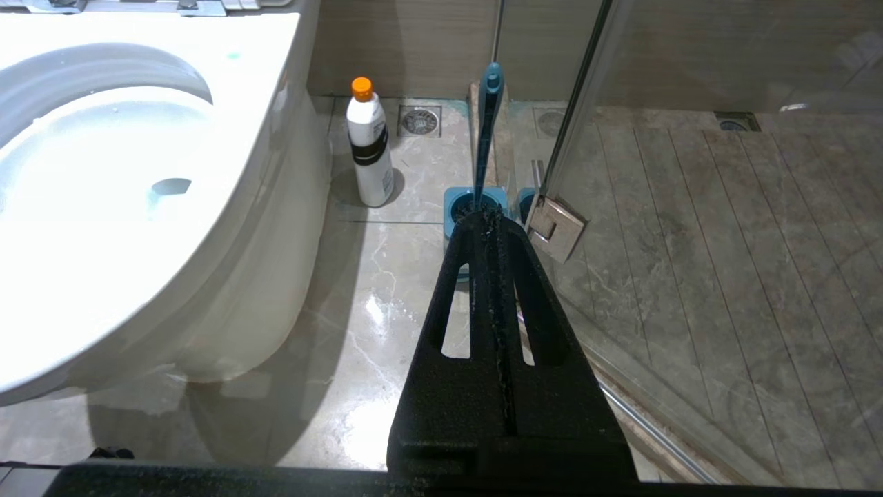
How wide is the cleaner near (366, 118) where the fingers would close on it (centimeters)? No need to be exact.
6 cm
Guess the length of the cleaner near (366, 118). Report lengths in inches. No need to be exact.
9 in
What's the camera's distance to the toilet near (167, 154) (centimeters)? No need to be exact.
61 cm
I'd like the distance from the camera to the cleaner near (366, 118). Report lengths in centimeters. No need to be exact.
67 cm
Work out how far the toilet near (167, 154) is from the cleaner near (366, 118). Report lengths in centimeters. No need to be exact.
28 cm
